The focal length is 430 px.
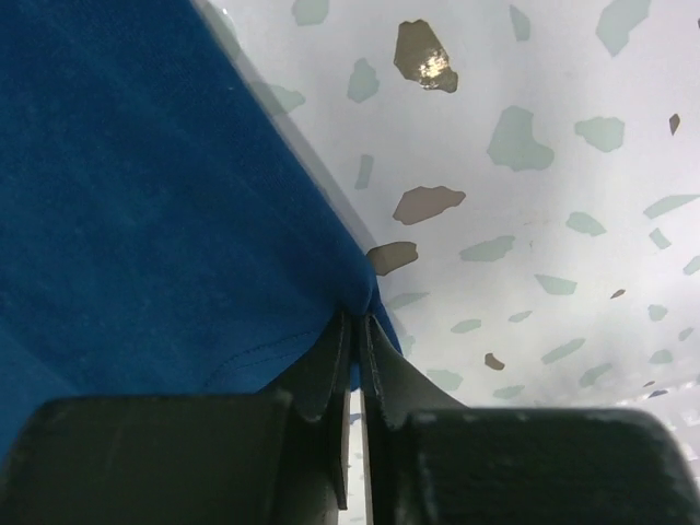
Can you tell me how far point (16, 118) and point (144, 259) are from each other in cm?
4.6

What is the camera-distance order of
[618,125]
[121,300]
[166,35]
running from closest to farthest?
[166,35]
[618,125]
[121,300]

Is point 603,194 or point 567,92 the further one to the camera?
point 603,194

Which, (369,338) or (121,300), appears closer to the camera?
(369,338)

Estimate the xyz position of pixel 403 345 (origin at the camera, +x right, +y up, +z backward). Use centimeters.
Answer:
(1.7, -3.0, -16.9)

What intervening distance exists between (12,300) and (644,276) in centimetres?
21.0

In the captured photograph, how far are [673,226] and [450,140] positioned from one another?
0.082 meters

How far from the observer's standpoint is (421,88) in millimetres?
103

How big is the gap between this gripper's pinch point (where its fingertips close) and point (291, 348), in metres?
0.026

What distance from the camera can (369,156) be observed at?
0.114m

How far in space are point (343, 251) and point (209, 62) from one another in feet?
0.199

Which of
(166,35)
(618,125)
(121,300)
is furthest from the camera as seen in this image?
(121,300)

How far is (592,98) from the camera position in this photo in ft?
0.350

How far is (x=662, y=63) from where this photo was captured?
102 millimetres

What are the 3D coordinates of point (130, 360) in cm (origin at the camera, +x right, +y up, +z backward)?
(-8.3, -3.3, -15.6)

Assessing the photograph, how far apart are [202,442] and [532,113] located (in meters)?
0.108

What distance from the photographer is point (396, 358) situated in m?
0.099

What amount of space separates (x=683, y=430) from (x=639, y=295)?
123 millimetres

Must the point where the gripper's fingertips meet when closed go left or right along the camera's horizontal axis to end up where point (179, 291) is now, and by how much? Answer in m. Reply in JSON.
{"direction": "left", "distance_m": 0.056}

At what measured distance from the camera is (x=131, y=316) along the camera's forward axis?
14.2 centimetres

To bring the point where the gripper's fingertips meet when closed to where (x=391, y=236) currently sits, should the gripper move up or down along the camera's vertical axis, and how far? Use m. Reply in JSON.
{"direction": "up", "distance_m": 0.028}

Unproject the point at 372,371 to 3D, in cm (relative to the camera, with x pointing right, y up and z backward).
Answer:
(0.3, -2.2, -9.2)

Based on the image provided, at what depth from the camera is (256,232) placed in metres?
0.124

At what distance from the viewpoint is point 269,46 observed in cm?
9.5

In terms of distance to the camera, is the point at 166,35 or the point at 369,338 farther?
the point at 369,338

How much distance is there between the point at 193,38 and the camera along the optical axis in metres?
0.092

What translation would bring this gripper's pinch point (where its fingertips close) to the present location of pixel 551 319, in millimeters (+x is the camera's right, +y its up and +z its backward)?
(75, -1, -14)
